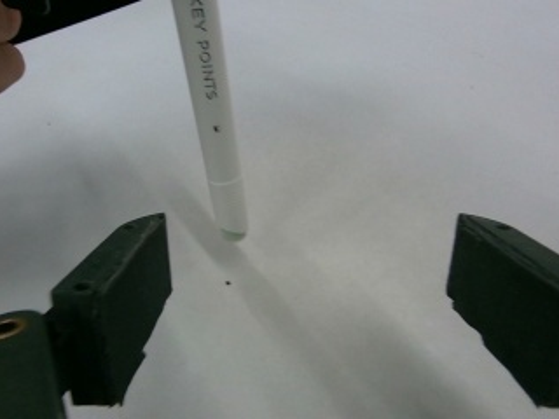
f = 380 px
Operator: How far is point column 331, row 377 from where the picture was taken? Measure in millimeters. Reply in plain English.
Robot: About 128mm from the camera.
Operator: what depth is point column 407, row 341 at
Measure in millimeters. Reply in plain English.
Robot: Depth: 132mm.
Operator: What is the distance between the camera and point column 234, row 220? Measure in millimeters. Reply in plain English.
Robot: I'd estimate 171mm.
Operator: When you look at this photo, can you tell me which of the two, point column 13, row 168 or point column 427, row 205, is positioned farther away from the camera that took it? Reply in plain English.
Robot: My answer is point column 13, row 168.
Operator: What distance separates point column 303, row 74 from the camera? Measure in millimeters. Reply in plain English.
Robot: 272mm.
